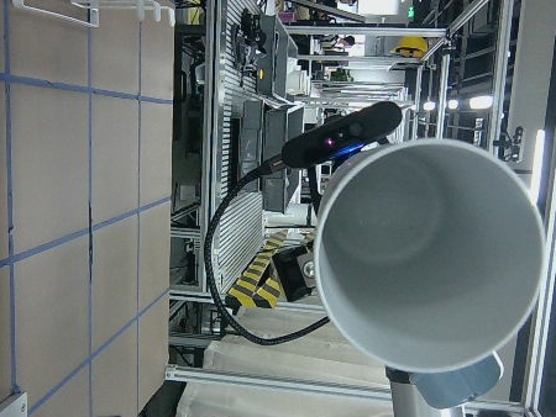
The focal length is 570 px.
Point (132, 331) or point (360, 163), which one's closer? Point (360, 163) is closer.
Point (419, 293) or point (161, 216), which one's closer? Point (419, 293) is closer.
Point (132, 309) or point (313, 381), which one's closer? Point (132, 309) is closer.
Let me check the distance from point (171, 35) to point (419, 293). (in meters) I'd say 1.21 m.
At what distance from the camera does point (171, 35) appear (meters)? About 1.37 m from the camera.
